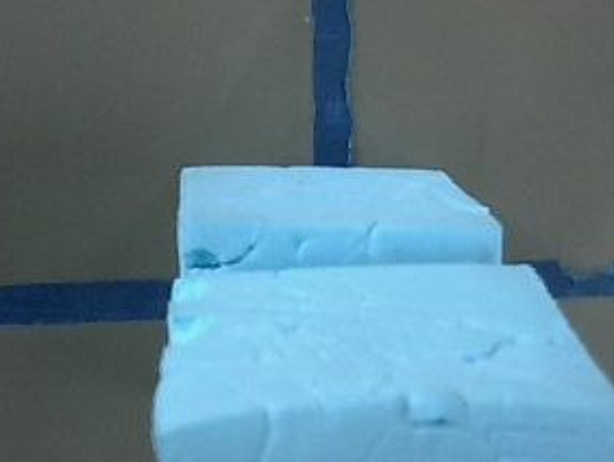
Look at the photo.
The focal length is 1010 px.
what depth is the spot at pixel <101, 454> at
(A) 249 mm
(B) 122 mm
A
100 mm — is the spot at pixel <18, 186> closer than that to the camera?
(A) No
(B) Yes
A
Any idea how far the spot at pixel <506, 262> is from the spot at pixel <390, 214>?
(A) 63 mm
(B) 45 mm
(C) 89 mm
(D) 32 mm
A
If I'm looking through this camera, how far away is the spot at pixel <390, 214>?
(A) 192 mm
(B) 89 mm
A
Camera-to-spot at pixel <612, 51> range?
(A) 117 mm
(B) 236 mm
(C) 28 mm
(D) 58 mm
B
